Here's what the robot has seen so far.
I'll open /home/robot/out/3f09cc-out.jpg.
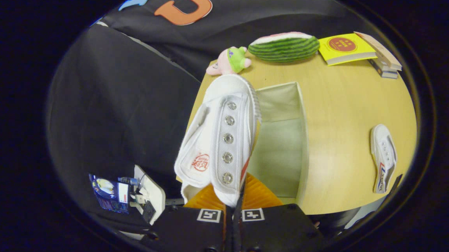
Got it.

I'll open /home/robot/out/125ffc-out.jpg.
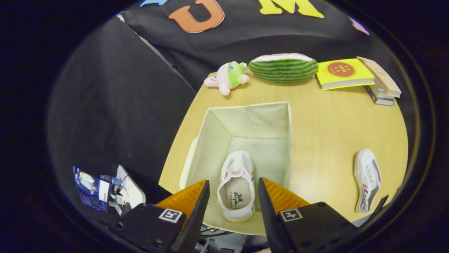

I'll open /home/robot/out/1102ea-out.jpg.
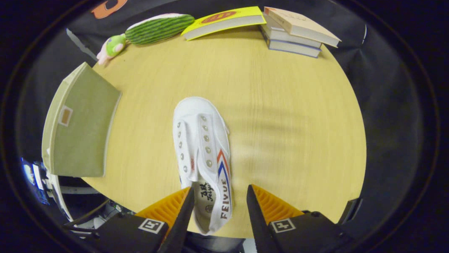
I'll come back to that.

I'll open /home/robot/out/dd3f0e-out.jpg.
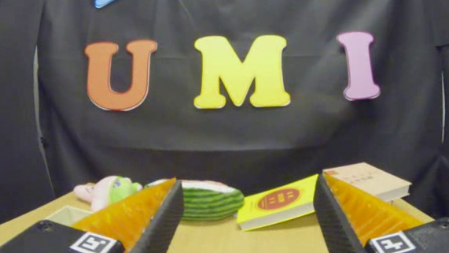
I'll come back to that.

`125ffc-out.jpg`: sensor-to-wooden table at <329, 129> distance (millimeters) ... 300
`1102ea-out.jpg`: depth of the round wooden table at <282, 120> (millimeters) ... 247
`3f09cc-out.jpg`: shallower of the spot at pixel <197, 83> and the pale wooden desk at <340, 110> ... pale wooden desk at <340, 110>
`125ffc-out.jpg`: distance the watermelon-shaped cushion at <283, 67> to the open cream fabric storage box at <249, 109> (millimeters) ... 295
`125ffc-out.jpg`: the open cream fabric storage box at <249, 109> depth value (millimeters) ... 267
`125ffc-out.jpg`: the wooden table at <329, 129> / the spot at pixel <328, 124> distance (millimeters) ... 22
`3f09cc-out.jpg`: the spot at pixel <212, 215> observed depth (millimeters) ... 62
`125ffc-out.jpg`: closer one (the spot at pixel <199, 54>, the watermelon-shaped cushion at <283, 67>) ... watermelon-shaped cushion at <283, 67>
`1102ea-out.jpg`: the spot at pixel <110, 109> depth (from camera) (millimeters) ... 272
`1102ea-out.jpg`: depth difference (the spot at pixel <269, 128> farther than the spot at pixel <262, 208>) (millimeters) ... 152
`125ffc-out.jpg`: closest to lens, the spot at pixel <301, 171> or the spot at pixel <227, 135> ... spot at pixel <301, 171>
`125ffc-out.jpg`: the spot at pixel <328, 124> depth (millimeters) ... 310
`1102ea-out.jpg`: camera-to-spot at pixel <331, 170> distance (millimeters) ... 204
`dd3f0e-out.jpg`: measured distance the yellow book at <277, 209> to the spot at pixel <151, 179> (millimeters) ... 578
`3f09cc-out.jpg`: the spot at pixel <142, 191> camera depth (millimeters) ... 625
